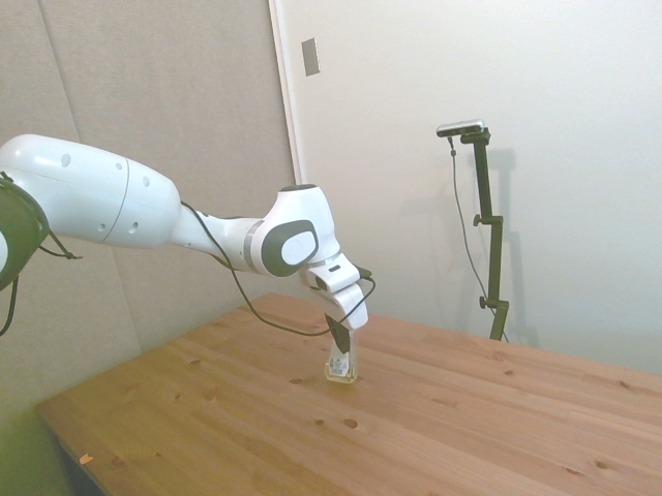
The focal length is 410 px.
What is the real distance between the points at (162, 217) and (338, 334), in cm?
41.9
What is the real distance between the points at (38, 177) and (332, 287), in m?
0.42
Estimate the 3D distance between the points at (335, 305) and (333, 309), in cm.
2.0
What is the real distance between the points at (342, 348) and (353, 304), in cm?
15.8
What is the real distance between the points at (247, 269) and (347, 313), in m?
0.18
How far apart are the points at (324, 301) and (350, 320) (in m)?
0.09
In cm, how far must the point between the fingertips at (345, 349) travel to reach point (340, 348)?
1.6
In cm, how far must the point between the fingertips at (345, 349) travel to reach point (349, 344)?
1.8
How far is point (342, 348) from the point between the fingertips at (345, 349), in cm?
1.8
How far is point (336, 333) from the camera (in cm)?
79.8
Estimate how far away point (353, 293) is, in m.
0.69
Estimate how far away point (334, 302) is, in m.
0.73
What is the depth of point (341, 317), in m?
0.72
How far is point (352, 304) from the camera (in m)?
0.69
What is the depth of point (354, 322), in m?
0.70
